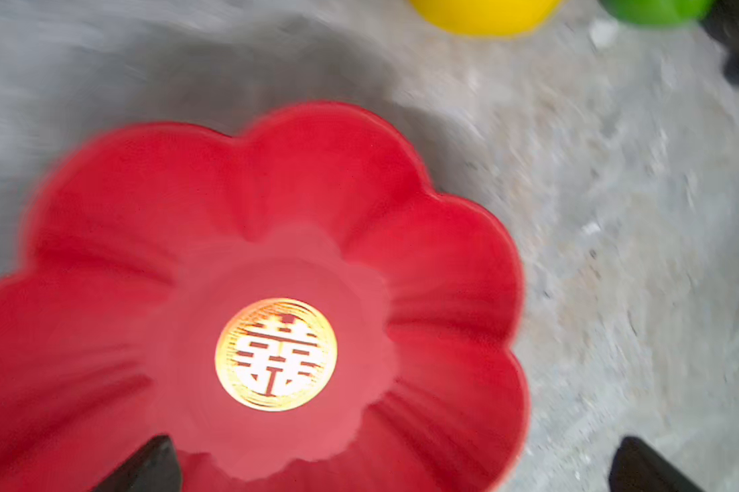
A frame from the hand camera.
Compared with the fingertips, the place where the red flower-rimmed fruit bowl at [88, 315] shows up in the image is higher.
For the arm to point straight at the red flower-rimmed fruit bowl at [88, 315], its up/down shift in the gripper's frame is 0.045 m down.
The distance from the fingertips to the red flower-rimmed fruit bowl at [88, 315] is 0.172 m.
